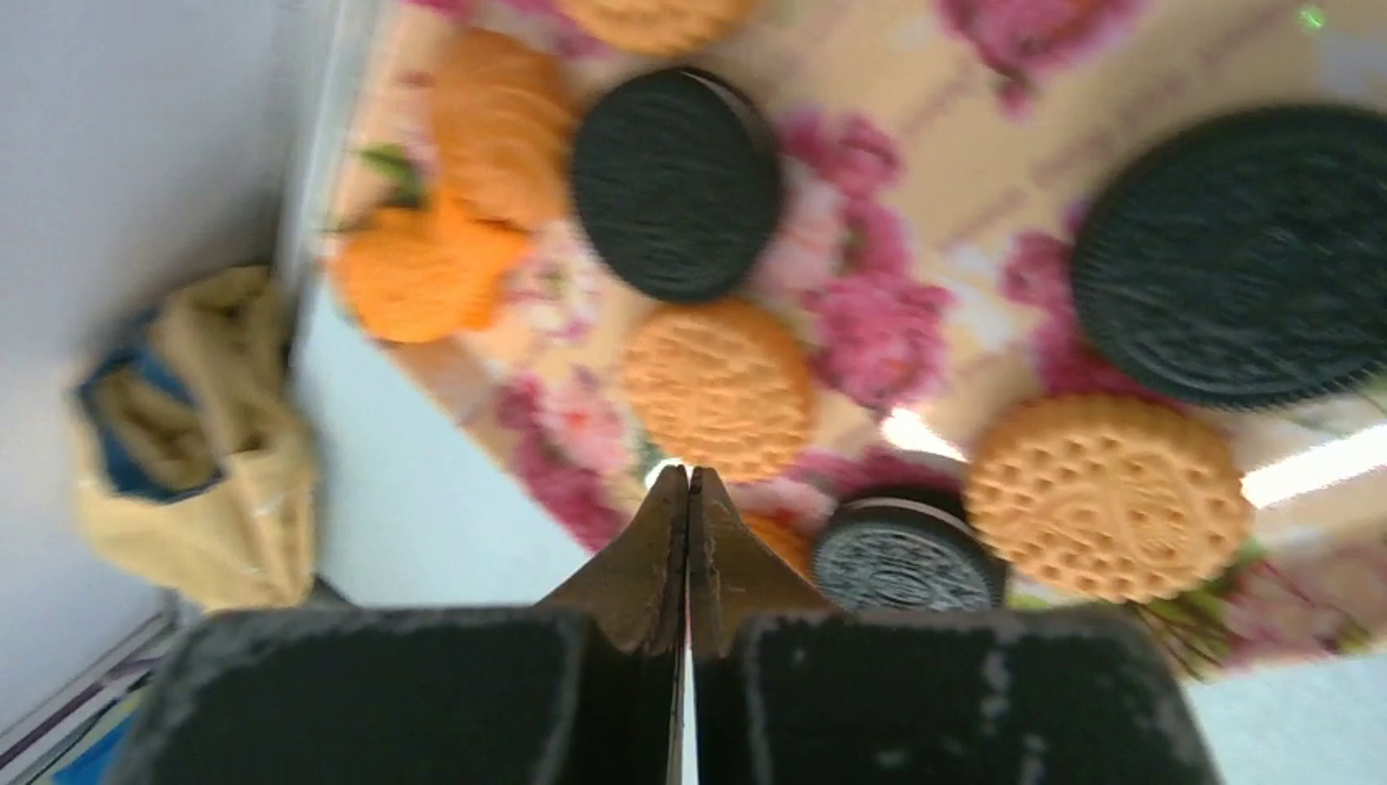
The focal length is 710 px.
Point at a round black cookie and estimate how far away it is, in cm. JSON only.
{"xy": [1230, 249], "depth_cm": 9.9}
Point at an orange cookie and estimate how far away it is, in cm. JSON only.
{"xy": [1109, 507], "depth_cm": 13.3}
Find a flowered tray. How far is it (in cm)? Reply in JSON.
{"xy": [960, 110], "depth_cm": 11.6}
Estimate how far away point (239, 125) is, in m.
0.260
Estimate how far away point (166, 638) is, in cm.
58.2
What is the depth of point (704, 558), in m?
0.093
